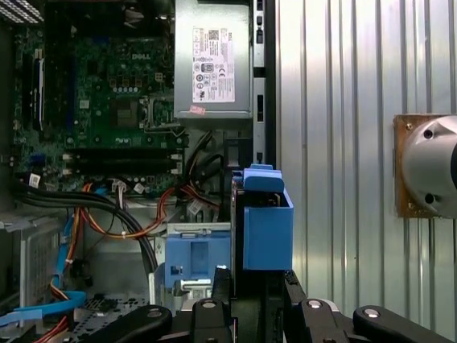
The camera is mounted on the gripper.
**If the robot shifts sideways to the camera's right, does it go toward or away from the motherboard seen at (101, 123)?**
Away from.

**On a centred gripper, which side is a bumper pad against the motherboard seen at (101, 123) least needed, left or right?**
Right.

